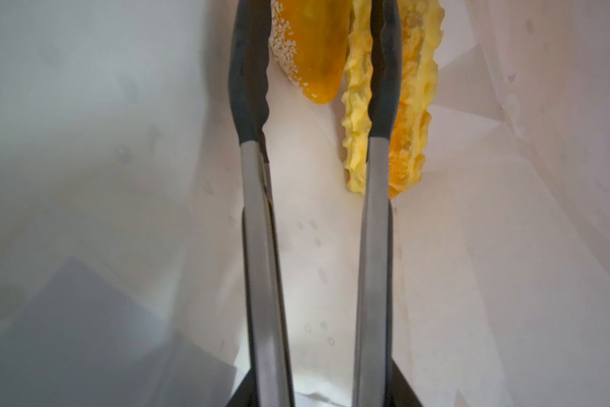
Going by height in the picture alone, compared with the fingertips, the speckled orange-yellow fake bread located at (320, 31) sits higher.
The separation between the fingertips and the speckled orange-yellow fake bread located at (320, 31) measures 0.170 m.
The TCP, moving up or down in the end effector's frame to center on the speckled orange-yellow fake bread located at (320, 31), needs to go 0.113 m up.
